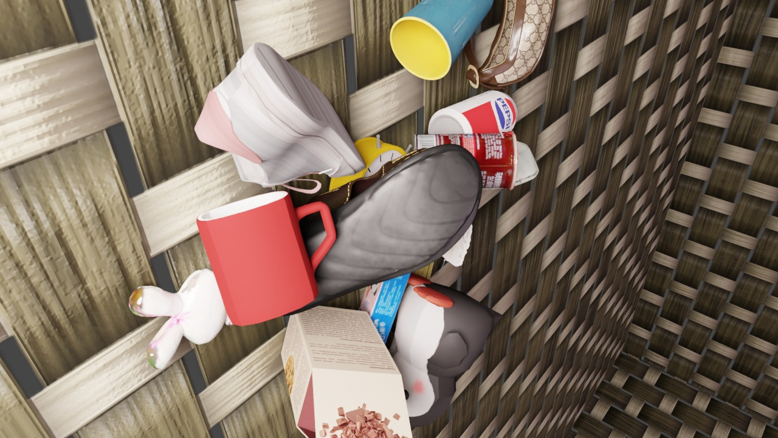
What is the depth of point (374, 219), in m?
0.539
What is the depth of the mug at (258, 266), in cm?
50.8
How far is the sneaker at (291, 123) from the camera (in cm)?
50.0
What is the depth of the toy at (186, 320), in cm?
52.4
